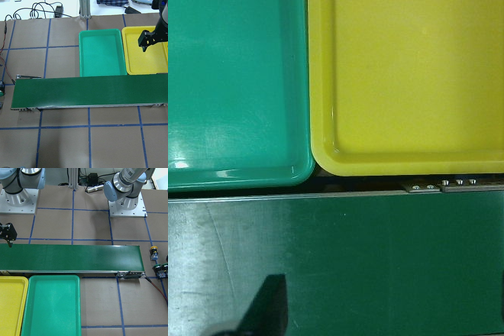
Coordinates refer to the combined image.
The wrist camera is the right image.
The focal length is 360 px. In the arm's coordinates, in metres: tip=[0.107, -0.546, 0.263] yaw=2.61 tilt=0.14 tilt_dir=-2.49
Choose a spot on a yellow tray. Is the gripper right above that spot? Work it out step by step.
Yellow tray: at (425, 69)
Going straight down, the gripper lands at: (367, 214)
Error right in the image ≈ 0.075 m
Error up in the image ≈ 0.160 m
Image right, in the arm's axes = (cos(yaw), sin(yaw)) = (cos(2.61), sin(2.61)) = (-0.862, 0.507)
Image up, in the arm's axes = (-sin(yaw), cos(yaw)) = (-0.507, -0.862)
Move = error right · image right + error up · image up = 0.075 · (-0.862, 0.507) + 0.160 · (-0.507, -0.862) = (-0.146, -0.100) m
Target = tip + move = (0.107, -0.546) + (-0.146, -0.100) = (-0.039, -0.646) m
Distance to move = √((-0.146)² + (-0.100)²) = 0.177 m
Lined up (within 0.02 m)? 0.177 ≥ 0.02, so no
